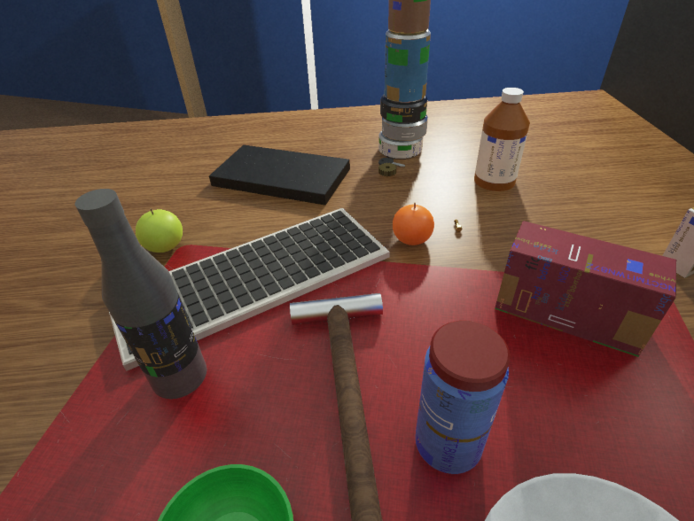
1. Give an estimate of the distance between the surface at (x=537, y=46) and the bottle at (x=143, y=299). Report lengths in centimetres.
267.5 centimetres
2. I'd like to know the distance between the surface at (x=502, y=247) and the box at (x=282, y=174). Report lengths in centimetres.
38.6 centimetres or so.
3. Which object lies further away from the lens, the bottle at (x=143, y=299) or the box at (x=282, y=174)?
I'd go with the box.
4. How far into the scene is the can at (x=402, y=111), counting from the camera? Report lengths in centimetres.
Maybe 78.8 centimetres.
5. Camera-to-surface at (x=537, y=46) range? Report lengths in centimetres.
It's 244.6 centimetres away.
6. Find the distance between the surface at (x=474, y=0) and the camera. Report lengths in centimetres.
Around 239.9 centimetres.
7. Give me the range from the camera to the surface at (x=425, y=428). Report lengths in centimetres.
The camera is 38.0 centimetres from the surface at (x=425, y=428).
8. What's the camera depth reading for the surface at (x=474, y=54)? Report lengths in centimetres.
It's 256.6 centimetres away.
